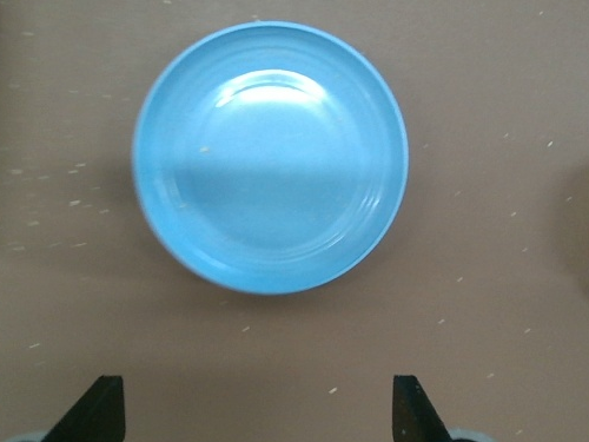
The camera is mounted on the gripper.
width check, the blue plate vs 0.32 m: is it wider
nope
